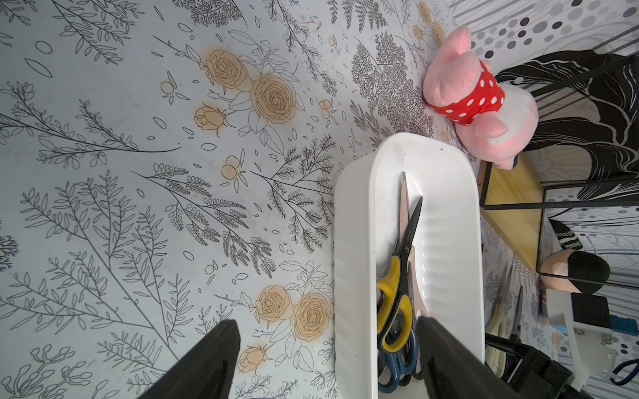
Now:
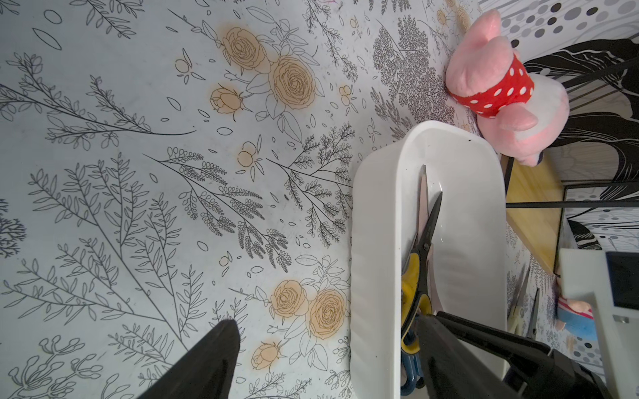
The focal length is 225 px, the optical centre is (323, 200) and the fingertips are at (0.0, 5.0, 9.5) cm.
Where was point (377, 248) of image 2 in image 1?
[355, 253]
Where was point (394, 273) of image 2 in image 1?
[369, 275]
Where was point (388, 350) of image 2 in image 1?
[366, 349]
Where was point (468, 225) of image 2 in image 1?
[447, 228]
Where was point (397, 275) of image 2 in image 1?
[372, 277]
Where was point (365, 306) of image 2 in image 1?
[347, 308]
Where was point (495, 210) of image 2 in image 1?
[470, 214]
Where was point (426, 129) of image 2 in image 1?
[399, 140]
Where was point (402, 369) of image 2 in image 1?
[383, 367]
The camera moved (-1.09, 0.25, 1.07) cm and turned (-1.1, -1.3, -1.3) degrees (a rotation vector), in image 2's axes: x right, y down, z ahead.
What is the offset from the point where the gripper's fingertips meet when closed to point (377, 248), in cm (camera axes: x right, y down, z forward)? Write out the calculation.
In image 1: (355, 253)
Lens distortion: small
Corrected for the turn = (355, 253) rotated by (1.1, 1.3, 1.3) degrees = (359, 249)
Shift in x = 359 - 377 = -18 px
Pixels from centre = 359 - 323 = 36 px
Depth = (focal length × move right - pixels from centre × move ahead) / shift = (225 × (-1.09) - 36 × 1.07) / (-18) = (-245.25 - 38.52) / (-18) = -283.77 / (-18) = 15.8 cm
Right of the camera ≈ 3.8 cm
Down from the camera ≈ 3.1 cm
Offset = (right, down, depth) - fingertips = (3.8, 3.1, 15.8) - (0.0, 5.0, 9.5) = (3.8, -1.9, 6.3) cm
Between the fingers? no
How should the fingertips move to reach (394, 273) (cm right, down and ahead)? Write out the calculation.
In image 1: (369, 275)
Lens distortion: small
Corrected for the turn = (369, 275) rotated by (1.1, 1.3, 1.3) degrees = (372, 272)
Shift in x = 372 - 394 = -22 px
Pixels from centre = 372 - 323 = 49 px
Depth = (focal length × move right - pixels from centre × move ahead) / shift = (225 × (-1.09) - 49 × 1.07) / (-22) = (-245.25 - 52.43) / (-22) = -297.68 / (-22) = 13.5 cm
Right of the camera ≈ 4.2 cm
Down from the camera ≈ 4.1 cm
Offset = (right, down, depth) - fingertips = (4.2, 4.1, 13.5) - (0.0, 5.0, 9.5) = (4.2, -0.9, 4.0) cm
Between the fingers? no
